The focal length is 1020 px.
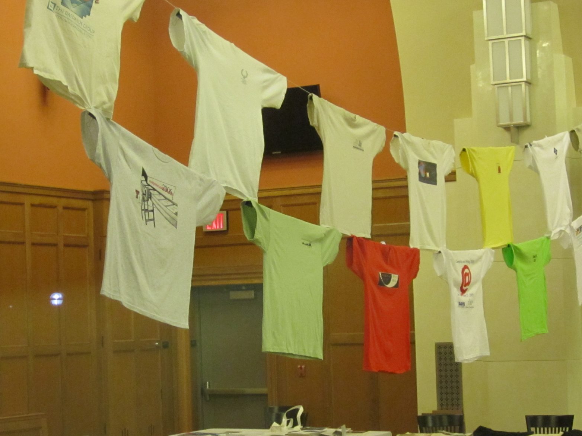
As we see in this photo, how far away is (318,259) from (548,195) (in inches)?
105

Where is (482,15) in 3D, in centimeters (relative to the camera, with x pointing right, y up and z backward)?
(187, 199, -1014)

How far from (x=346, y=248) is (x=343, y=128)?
91 centimetres

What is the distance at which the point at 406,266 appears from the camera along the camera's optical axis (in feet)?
26.1

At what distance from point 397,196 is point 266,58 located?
233cm

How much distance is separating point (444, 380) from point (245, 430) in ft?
7.44

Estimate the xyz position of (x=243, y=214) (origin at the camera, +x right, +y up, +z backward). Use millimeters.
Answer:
(-295, 24, -6366)

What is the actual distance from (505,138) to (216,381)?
453cm

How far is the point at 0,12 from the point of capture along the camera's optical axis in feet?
34.4

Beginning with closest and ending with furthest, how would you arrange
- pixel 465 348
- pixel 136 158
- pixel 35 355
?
pixel 136 158
pixel 465 348
pixel 35 355

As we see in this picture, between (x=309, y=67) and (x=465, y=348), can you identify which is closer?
(x=465, y=348)

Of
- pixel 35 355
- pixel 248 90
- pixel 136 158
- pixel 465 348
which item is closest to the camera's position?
pixel 136 158

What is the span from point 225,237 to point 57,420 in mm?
2791

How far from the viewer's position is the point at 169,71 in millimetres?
12508

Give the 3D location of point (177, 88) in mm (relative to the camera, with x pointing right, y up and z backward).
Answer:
(-1384, 1574, -12456)

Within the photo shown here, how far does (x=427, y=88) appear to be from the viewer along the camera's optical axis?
10.7 metres

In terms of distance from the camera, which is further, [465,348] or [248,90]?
[465,348]

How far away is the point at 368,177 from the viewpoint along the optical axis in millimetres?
7563

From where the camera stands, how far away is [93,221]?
37.6 ft

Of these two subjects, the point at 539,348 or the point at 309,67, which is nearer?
the point at 539,348

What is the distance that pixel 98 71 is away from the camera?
15.3ft

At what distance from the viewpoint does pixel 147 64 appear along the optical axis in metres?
12.5

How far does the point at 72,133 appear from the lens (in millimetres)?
11279
